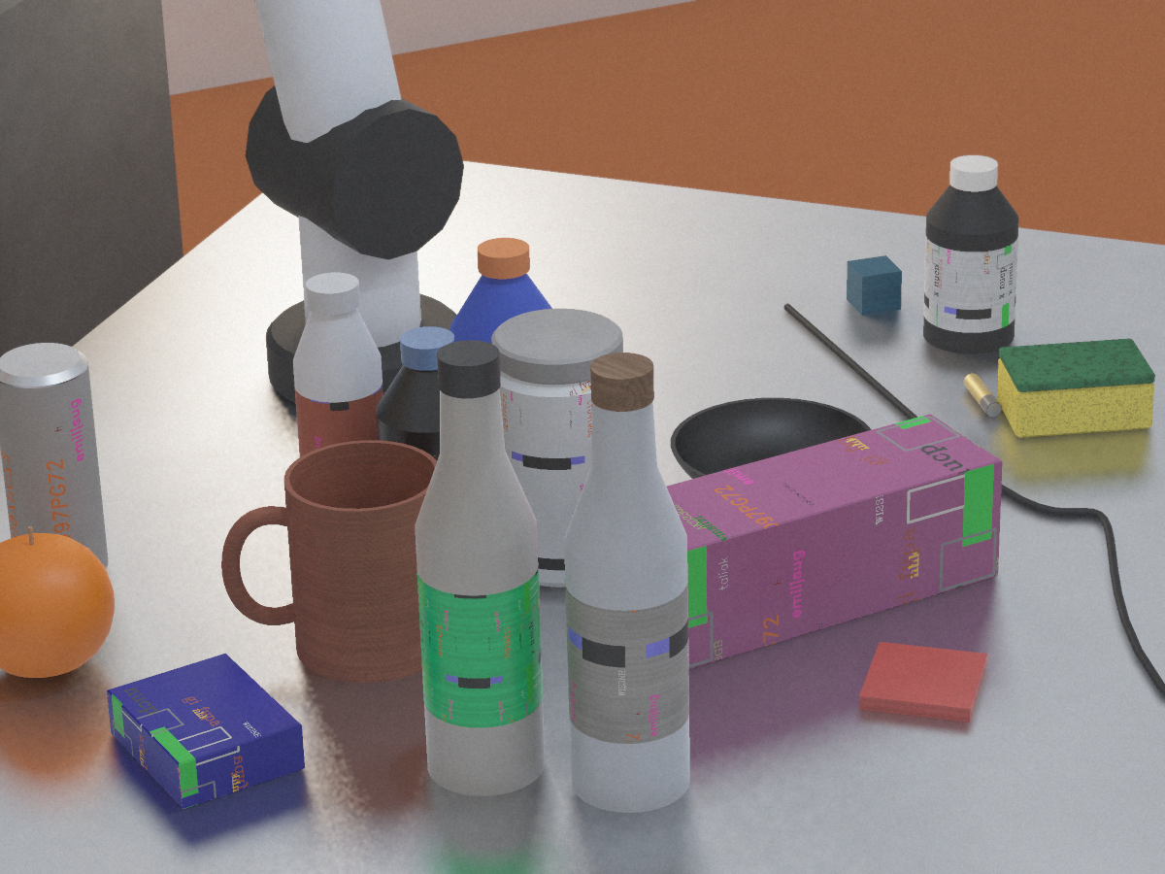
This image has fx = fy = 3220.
Let me know the depth of the box at [835, 534].
A. 1.74 m
B. 14.45 m
C. 3.52 m
D. 7.13 m
A. 1.74 m

How far would I have to move to get from the box at [835, 534] to the cube at [874, 285] in a straight line?
A. 0.42 m
B. 0.23 m
A. 0.42 m

Which is farther away in this picture, the spot at pixel [335, 612] or the battery at [982, 395]?
A. the battery at [982, 395]
B. the spot at pixel [335, 612]
A. the battery at [982, 395]

i need the depth for the cube at [874, 285]
A. 2.13 m
B. 1.28 m
A. 2.13 m

Could you estimate how far the mug at [346, 558] is from the camera?
A. 1.69 m
B. 1.13 m
A. 1.69 m

If I'm looking through this camera, how far away is the spot at pixel [650, 293]?
A. 2.17 m
B. 3.36 m
C. 5.20 m
A. 2.17 m

When you look at this photo, can you tell me which of the two, the spot at pixel [943, 366] or the spot at pixel [996, 593], is positioned farther away from the camera that took it?
A. the spot at pixel [943, 366]
B. the spot at pixel [996, 593]
A. the spot at pixel [943, 366]

Nearer to camera: the spot at pixel [435, 793], or the spot at pixel [437, 317]?
A. the spot at pixel [437, 317]
B. the spot at pixel [435, 793]
B. the spot at pixel [435, 793]

